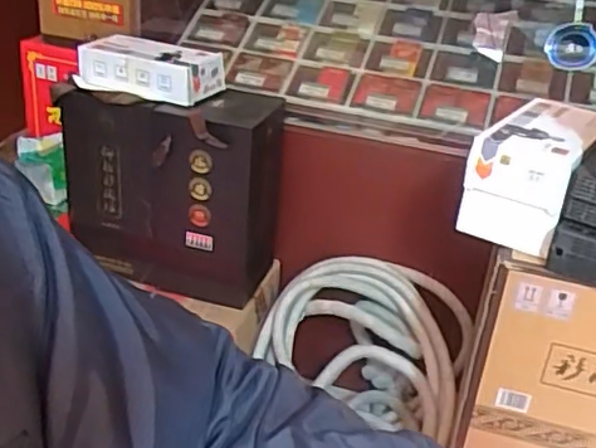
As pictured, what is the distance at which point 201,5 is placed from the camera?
4.840 feet

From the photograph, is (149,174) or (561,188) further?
(149,174)

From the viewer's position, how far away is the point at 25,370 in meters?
0.273

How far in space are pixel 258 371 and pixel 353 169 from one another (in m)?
0.950

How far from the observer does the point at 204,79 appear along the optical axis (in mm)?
1207

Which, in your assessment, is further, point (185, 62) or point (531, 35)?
point (531, 35)

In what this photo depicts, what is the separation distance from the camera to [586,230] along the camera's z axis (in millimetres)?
822

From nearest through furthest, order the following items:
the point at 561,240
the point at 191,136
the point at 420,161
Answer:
the point at 561,240 → the point at 191,136 → the point at 420,161

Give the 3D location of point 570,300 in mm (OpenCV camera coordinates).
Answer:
(322, 90, 847)

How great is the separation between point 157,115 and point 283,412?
85.3cm

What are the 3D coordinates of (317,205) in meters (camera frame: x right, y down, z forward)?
(0.038, -0.036, 1.397)

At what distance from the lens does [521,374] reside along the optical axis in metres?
0.919

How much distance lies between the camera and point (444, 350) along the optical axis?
133.0 centimetres

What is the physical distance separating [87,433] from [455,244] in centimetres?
109.4

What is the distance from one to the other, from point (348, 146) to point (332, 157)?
4.0 cm

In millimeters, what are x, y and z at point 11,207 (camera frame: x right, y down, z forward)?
(-111, -7, 277)

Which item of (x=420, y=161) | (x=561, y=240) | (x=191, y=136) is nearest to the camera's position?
(x=561, y=240)

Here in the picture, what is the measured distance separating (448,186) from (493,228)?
409mm

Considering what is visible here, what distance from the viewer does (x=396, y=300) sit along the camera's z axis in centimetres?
135.7

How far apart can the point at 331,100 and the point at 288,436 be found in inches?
38.83

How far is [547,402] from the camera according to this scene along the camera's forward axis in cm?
92.4

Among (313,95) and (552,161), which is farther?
(313,95)

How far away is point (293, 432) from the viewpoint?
1.211ft
